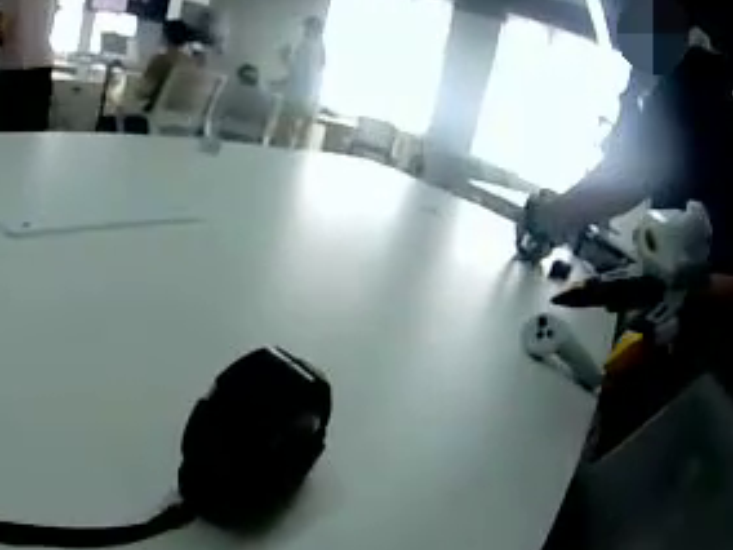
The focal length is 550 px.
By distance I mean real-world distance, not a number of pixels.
est. distance point x=357, y=166 to point x=68, y=380: 138.3 cm
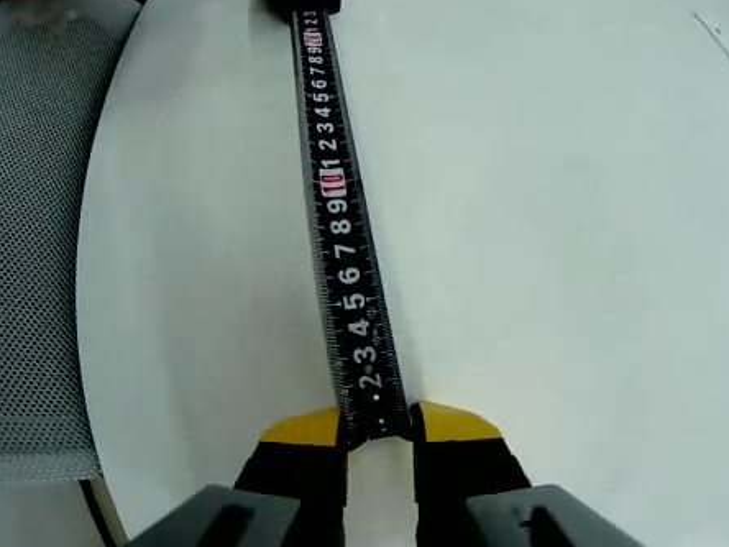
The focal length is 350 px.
est. distance point x=442, y=68 to point x=370, y=321: 13.9 cm
